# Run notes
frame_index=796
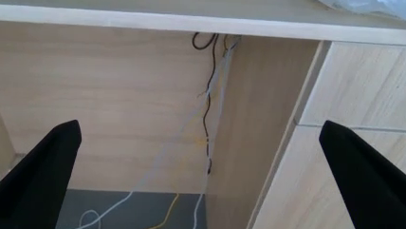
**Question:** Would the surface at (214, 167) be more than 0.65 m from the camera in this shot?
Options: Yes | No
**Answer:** Yes

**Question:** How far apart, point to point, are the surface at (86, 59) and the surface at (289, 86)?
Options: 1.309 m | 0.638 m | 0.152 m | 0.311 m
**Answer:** 0.638 m

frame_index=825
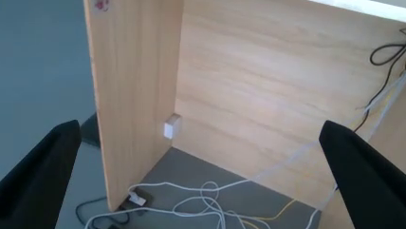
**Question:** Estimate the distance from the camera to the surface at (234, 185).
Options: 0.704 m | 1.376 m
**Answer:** 1.376 m

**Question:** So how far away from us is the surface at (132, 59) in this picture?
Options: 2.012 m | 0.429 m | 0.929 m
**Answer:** 0.929 m

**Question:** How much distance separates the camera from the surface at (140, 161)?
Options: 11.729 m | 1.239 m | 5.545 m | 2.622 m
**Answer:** 1.239 m

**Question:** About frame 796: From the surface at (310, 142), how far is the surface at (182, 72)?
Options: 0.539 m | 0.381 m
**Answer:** 0.539 m

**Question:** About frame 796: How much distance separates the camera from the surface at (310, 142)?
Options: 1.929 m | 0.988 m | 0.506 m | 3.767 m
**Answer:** 0.506 m

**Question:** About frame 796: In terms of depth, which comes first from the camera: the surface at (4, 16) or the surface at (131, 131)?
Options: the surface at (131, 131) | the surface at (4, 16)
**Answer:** the surface at (4, 16)

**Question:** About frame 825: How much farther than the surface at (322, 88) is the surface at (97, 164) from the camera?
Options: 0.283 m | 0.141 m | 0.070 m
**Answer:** 0.283 m

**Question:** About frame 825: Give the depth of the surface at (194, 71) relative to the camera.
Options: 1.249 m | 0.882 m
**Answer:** 1.249 m

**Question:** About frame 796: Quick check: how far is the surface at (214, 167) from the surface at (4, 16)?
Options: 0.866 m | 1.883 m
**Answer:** 0.866 m

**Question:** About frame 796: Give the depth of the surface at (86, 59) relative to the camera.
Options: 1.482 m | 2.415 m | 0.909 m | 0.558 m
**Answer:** 0.909 m

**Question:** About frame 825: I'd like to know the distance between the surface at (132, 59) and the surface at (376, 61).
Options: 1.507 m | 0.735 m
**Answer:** 0.735 m

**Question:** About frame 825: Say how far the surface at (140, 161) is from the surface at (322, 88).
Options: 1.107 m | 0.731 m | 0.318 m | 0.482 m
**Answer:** 0.731 m

